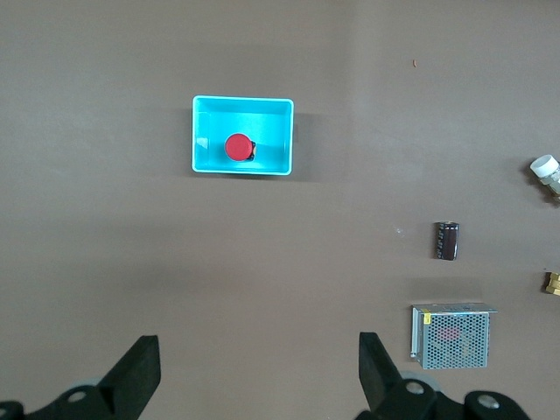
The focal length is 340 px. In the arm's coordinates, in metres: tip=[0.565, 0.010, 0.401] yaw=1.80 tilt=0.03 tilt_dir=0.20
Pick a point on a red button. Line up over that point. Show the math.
Red button: at (238, 144)
Going straight down, the gripper lands at: (277, 222)
Offset right in the picture ≈ -0.051 m
Offset up in the picture ≈ 0.125 m
Picture right, in the arm's axes = (cos(yaw), sin(yaw)) = (cos(1.80), sin(1.80)) = (-0.227, 0.974)
Picture up, in the arm's axes = (-sin(yaw), cos(yaw)) = (-0.974, -0.227)
Move = offset right × picture right + offset up × picture up = -0.051 × (-0.227, 0.974) + 0.125 × (-0.974, -0.227) = (-0.110, -0.078) m
New position = tip + move = (0.565, 0.010) + (-0.110, -0.078) = (0.455, -0.068) m
Length of the move = √((-0.110)² + (-0.078)²) = 0.135 m
Lined up before moving (within 0.02 m)? 0.135 ≥ 0.02, so no
